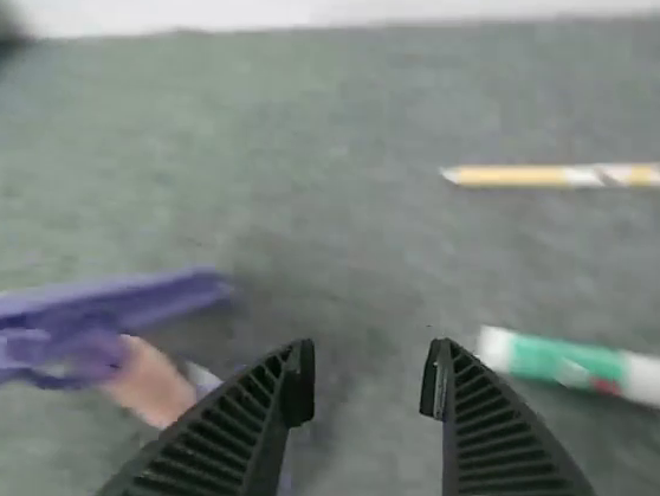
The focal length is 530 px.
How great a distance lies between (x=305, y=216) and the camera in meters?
0.329

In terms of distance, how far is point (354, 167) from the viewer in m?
0.343

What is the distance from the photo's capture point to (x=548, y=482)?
0.080 m

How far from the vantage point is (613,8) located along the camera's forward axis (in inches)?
14.52

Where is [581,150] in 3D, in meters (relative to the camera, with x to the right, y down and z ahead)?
(0.149, -0.058, 0.310)

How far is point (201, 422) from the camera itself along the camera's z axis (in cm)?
9.6

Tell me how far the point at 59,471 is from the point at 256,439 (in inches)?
9.02

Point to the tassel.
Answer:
(148, 381)

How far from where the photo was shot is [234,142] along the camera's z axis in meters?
0.381

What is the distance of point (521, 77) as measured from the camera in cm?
35.5

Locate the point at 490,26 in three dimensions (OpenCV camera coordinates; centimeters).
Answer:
(11.9, -16.4, 39.1)

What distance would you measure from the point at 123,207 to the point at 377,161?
174 millimetres

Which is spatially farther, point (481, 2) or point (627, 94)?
point (481, 2)

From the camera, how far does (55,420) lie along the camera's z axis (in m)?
0.290

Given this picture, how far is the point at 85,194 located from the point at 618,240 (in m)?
0.341

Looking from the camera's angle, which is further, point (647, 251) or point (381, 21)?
point (381, 21)

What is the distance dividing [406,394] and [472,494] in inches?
7.04

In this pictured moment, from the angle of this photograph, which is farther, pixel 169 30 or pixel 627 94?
pixel 169 30
